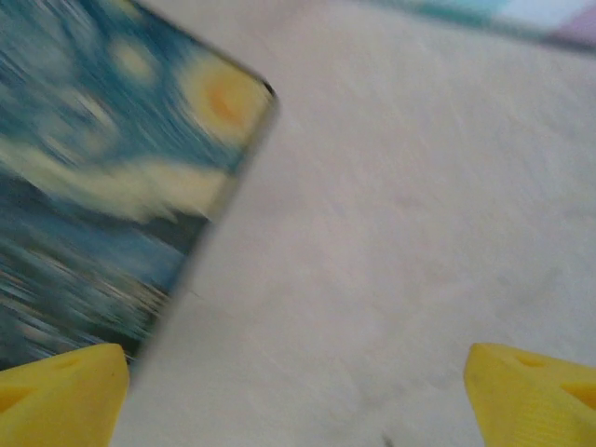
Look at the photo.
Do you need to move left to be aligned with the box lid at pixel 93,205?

yes

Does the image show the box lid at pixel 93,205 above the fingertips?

yes

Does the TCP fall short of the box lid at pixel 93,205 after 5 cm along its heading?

yes

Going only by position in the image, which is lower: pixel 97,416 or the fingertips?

pixel 97,416

